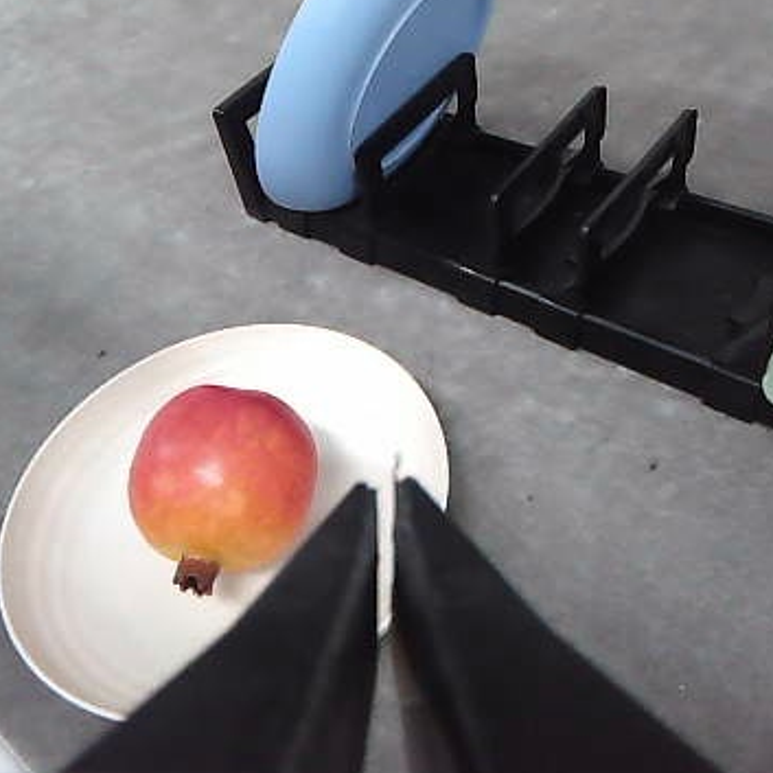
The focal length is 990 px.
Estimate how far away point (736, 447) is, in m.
0.441
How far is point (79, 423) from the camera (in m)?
0.487
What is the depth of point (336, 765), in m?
0.081
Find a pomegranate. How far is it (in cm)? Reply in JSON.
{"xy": [220, 471], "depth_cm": 39.2}
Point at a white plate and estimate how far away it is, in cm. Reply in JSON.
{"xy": [104, 574], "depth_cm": 44.1}
